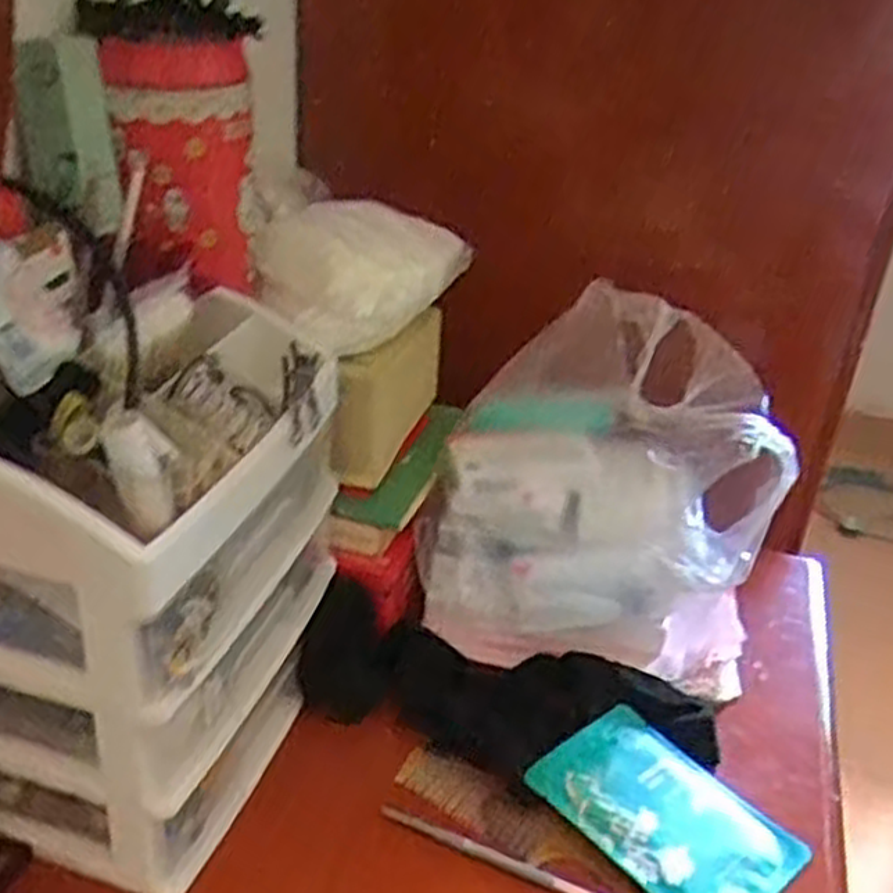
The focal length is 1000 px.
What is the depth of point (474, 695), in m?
0.64
